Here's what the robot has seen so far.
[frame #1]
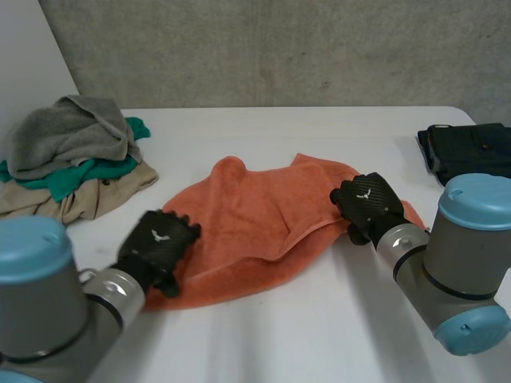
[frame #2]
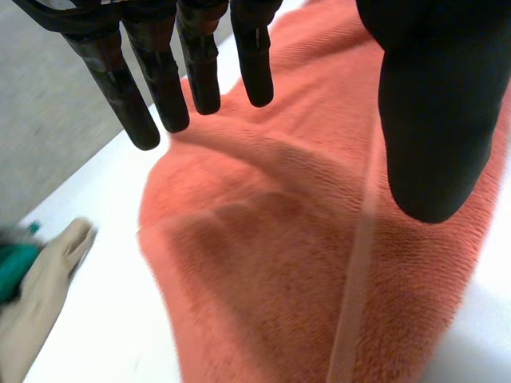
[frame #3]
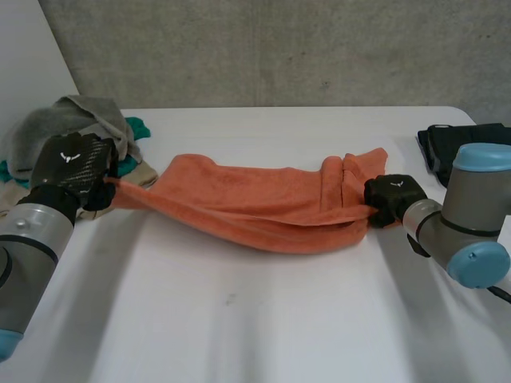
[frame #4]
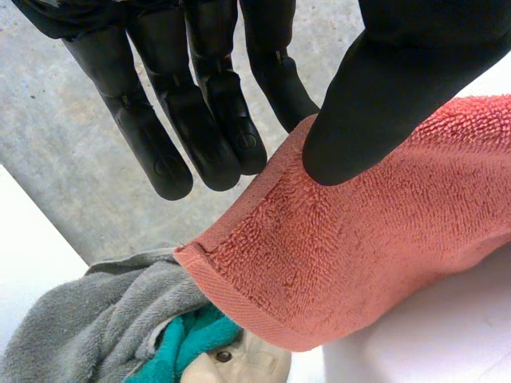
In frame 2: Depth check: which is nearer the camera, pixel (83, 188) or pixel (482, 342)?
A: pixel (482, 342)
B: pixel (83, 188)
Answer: A
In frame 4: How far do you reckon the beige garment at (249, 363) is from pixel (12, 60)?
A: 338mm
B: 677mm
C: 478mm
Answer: B
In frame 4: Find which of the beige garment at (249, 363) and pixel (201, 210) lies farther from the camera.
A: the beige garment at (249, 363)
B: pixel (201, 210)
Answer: B
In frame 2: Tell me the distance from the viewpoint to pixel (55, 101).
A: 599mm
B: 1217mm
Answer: A
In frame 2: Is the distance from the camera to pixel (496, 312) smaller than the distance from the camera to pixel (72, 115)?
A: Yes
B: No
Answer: A
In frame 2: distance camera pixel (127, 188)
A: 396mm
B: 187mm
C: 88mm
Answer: A
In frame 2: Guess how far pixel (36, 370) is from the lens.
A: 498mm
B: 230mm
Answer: B
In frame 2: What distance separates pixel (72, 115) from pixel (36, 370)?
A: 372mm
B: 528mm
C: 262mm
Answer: B
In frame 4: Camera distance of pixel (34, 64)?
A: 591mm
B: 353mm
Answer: A
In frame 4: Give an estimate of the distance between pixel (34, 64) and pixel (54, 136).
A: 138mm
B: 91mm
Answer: A
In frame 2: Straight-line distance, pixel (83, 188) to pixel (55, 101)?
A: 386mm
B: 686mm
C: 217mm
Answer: C
